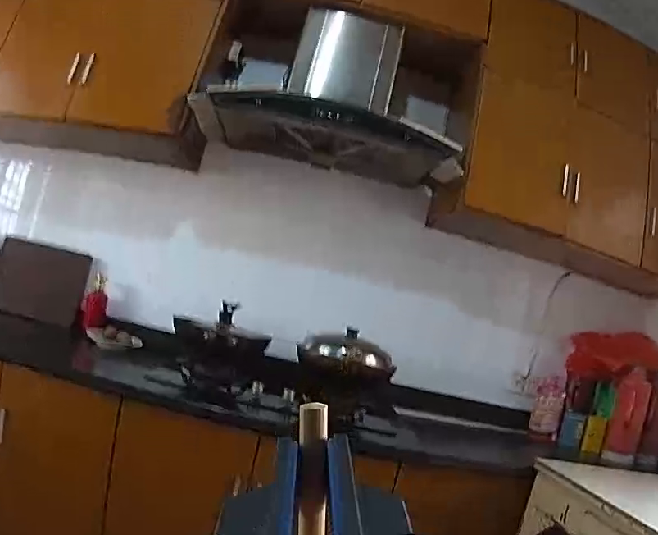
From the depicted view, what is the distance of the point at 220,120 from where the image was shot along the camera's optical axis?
1544 mm

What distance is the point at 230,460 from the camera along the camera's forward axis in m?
1.171

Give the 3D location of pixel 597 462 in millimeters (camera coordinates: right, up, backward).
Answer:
(875, -601, -1376)

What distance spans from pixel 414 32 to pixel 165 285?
1248mm

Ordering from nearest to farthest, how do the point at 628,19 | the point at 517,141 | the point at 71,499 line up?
1. the point at 71,499
2. the point at 517,141
3. the point at 628,19

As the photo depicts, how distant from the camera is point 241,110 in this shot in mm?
1432

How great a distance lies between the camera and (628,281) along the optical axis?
174.0 centimetres

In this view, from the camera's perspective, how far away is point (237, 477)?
116.9 centimetres

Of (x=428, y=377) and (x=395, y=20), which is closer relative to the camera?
(x=395, y=20)

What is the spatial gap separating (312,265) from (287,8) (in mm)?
935

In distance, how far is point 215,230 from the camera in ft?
5.830

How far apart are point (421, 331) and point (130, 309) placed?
1.056 meters

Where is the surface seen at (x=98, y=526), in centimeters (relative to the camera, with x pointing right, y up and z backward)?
(-61.8, -67.7, -112.1)

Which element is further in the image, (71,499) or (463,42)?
(463,42)

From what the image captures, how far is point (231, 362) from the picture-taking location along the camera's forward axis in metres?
1.416

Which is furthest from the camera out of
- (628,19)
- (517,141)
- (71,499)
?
(628,19)

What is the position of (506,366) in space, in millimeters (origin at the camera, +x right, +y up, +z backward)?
(682, -365, -1824)

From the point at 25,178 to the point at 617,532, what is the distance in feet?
7.238

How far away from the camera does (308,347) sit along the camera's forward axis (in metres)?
1.457

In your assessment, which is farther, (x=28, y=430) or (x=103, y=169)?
(x=103, y=169)

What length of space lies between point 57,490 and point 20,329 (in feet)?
1.883

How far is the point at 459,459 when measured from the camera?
1218mm

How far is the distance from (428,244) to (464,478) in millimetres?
889
